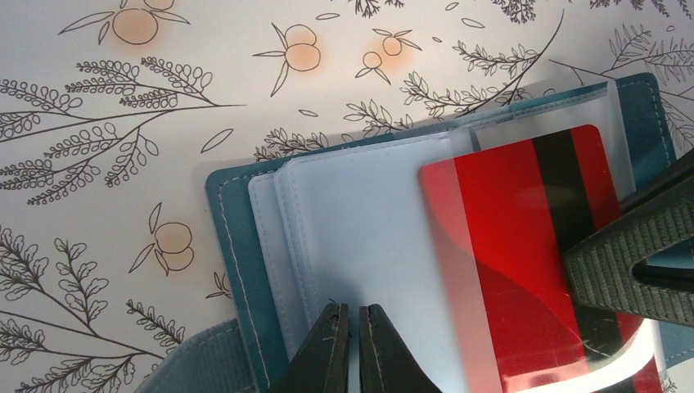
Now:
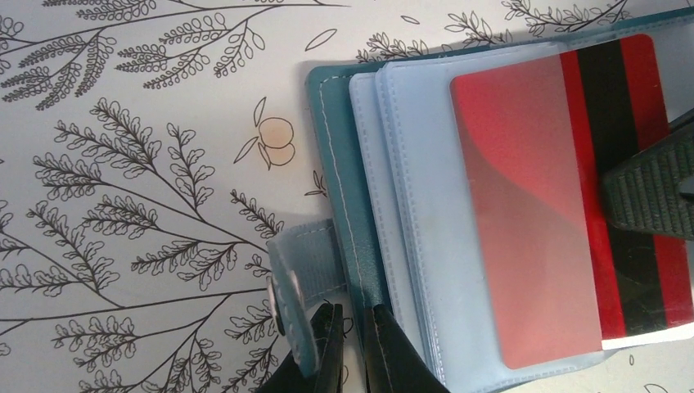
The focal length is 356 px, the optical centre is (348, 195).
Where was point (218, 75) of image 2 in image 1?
[109, 185]
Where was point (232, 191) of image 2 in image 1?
[128, 301]
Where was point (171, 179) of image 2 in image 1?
[60, 296]
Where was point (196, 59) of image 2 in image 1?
[86, 170]
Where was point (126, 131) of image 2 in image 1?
[8, 251]
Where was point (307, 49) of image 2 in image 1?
[203, 151]
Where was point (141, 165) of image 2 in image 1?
[25, 285]
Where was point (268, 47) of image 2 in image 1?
[162, 153]
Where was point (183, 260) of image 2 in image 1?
[75, 380]
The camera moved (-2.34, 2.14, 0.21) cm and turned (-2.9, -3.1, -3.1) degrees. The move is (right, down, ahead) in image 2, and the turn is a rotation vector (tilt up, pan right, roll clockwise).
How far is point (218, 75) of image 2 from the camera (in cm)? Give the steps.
In image 1: (109, 185)
Lens distortion: small
With the camera's turn undone = (109, 185) rotated by (2.9, 3.1, 3.1) degrees = (137, 156)
Shift in x = 137 − 218 = -81 px
Pixels from centre = 137 − 348 = -211 px
Depth = (focal length × move right − pixels from centre × move ahead) / shift = (356 × (-2.34) − (-211) × 0.21) / (-81) = (-833.04 − (-44.31)) / (-81) = -788.73 / (-81) = 9.7 cm
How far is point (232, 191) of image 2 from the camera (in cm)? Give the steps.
In image 1: (128, 301)
Lens distortion: small
With the camera's turn undone = (128, 301) rotated by (2.9, 3.1, 3.1) degrees = (152, 268)
Shift in x = 152 − 232 = -80 px
Pixels from centre = 152 − 348 = -196 px
Depth = (focal length × move right − pixels from centre × move ahead) / shift = (356 × (-2.34) − (-196) × 0.21) / (-80) = (-833.04 − (-41.16)) / (-80) = -791.88 / (-80) = 9.9 cm
